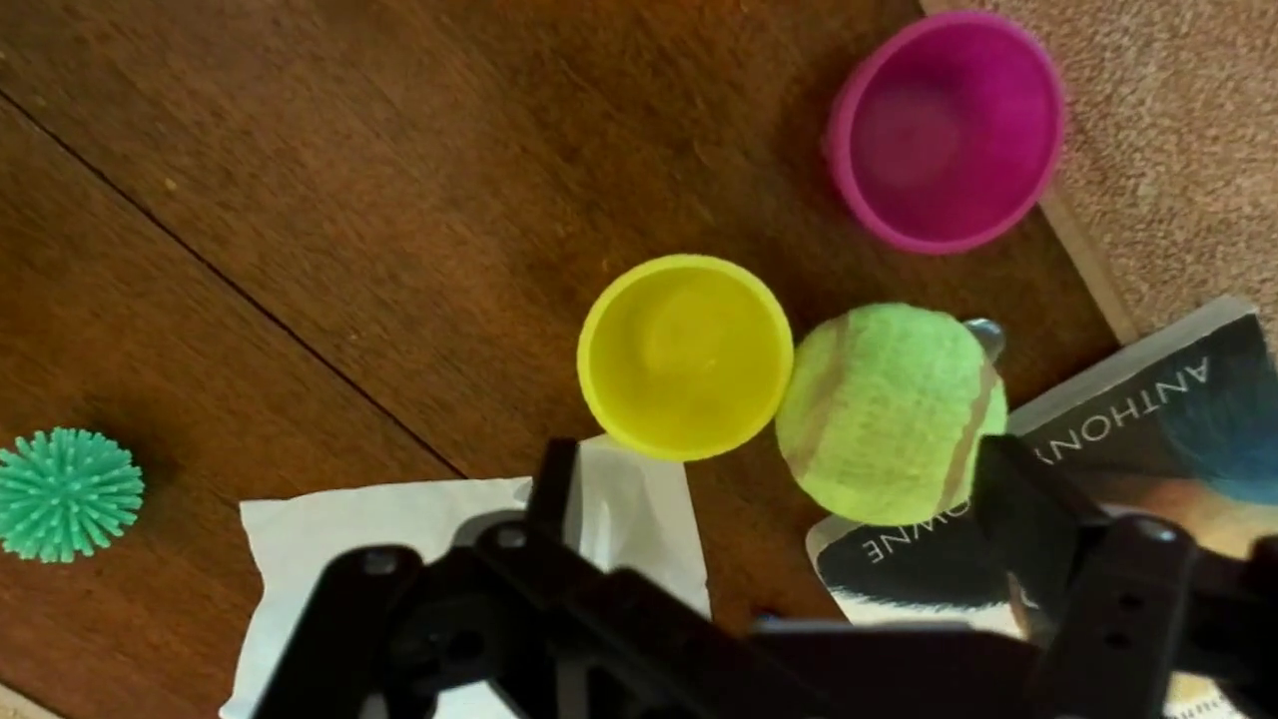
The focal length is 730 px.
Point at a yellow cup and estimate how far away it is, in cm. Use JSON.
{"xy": [685, 357], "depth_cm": 23.2}
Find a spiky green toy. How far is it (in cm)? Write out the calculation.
Position in the image: (67, 497)
Edge pixels: (72, 427), (72, 561)
Size in pixels = 561 - 427 = 134 px
Actual size: about 3.9 cm
Depth = focal length * actual size / size in pixels = 730 * 3.9 / 134 = 21.2 cm
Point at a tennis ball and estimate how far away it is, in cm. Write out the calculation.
Position in the image: (892, 414)
Edge pixels: (869, 525), (914, 307)
Size in pixels = sqrt((914 - 869)^2 + (525 - 307)^2) = 223 px
Actual size: about 6.1 cm
Depth = focal length * actual size / size in pixels = 730 * 6.1 / 223 = 20.0 cm
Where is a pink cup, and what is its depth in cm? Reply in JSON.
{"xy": [947, 132], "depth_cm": 21.5}
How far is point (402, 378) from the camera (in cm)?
23.3
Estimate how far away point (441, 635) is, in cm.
11.1
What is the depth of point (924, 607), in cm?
26.1
